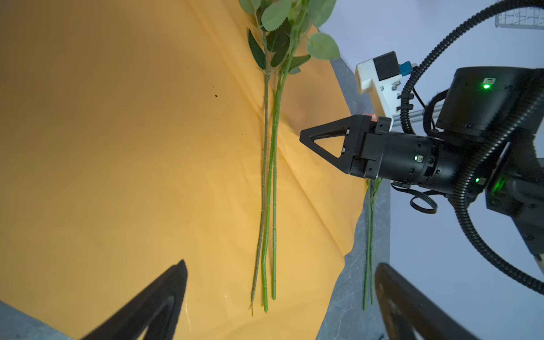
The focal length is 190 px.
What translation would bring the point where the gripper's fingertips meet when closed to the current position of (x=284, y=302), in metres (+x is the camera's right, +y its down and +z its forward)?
(0.016, 0.151, 0.211)

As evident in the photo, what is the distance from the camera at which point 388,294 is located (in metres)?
0.083

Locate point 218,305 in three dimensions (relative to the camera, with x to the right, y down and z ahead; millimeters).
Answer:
(-69, 158, 234)

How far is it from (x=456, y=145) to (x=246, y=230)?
263 millimetres

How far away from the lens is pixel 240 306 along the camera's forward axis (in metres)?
0.254

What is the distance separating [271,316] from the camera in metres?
0.286

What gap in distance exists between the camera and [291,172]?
0.338 metres

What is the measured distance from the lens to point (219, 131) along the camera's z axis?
0.825 ft

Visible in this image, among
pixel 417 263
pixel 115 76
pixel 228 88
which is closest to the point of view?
pixel 115 76

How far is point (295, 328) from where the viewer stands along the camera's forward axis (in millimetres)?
318

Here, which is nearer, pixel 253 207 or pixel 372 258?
pixel 253 207

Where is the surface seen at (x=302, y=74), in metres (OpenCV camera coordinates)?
(0.055, -0.172, 0.378)

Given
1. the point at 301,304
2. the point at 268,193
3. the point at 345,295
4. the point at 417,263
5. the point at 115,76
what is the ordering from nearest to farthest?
the point at 115,76 < the point at 268,193 < the point at 301,304 < the point at 345,295 < the point at 417,263

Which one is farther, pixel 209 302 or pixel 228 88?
pixel 228 88

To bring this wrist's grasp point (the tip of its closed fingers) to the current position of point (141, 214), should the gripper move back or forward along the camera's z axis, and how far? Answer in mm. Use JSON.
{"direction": "forward", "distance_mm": 95}

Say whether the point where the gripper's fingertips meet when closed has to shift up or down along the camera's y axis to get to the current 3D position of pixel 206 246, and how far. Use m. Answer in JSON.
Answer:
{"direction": "down", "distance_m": 0.037}

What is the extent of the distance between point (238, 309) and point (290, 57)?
0.349m

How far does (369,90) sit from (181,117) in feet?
0.781

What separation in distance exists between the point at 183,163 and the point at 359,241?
0.457m

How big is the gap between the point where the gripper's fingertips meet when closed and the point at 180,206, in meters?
0.159

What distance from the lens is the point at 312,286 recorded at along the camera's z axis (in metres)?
0.353

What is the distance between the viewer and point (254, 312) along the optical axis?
0.876ft

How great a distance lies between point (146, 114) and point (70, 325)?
178 mm

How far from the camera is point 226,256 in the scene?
245 millimetres

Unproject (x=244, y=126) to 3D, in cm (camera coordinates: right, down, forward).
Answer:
(-4.4, -5.5, 27.9)

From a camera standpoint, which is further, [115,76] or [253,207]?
[253,207]

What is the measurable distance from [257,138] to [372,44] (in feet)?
1.356
